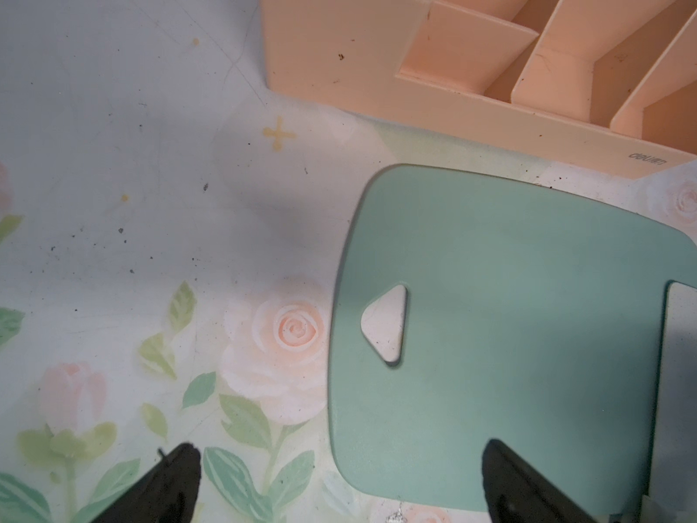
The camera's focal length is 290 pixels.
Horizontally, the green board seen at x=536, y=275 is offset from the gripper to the right.
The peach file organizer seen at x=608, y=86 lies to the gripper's right.
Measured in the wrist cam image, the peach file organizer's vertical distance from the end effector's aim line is 0.103 meters up.
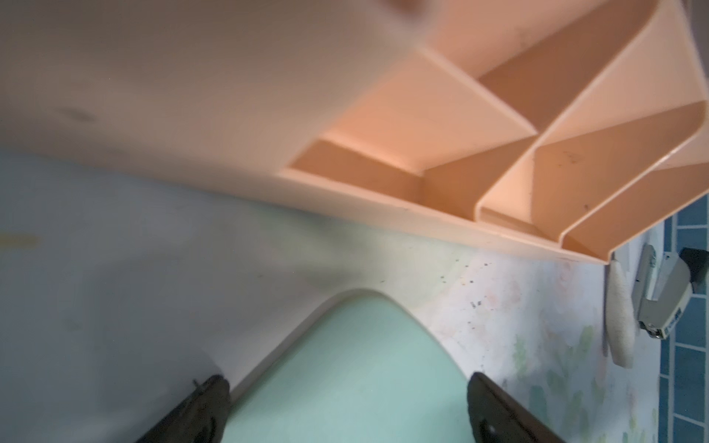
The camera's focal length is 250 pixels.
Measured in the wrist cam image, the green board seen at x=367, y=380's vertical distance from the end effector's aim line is 0.031 meters down.
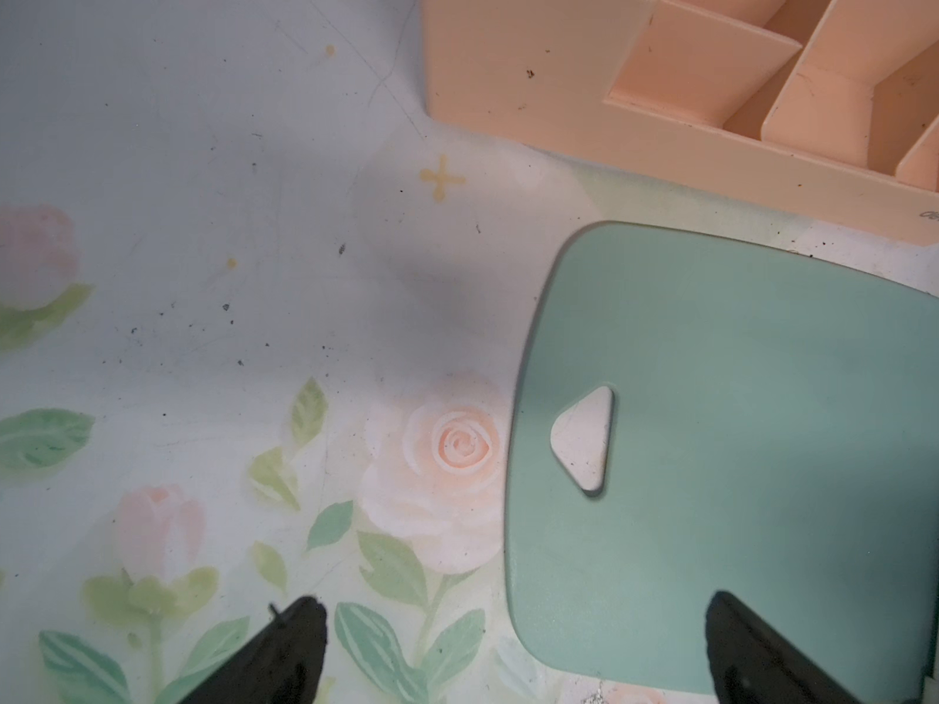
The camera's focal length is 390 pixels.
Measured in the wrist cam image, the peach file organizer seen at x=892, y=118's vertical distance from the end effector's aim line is 0.102 meters up.
